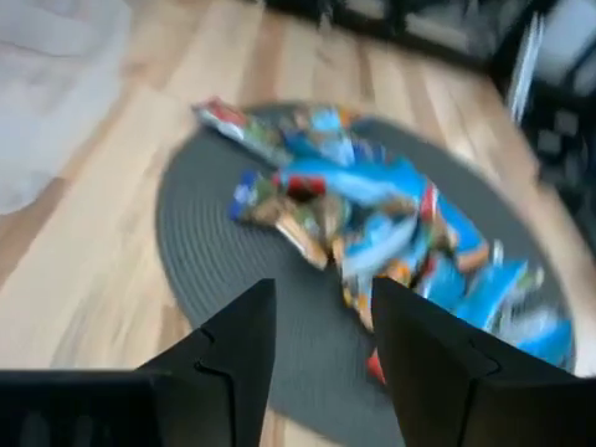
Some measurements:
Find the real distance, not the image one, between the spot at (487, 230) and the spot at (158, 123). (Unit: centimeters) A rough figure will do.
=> 34
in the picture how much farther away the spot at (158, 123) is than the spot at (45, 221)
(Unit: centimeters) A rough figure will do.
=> 10
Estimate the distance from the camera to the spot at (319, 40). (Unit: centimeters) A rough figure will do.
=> 60
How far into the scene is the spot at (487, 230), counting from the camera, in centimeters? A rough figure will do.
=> 41
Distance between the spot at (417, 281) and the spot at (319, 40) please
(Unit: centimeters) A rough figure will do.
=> 43
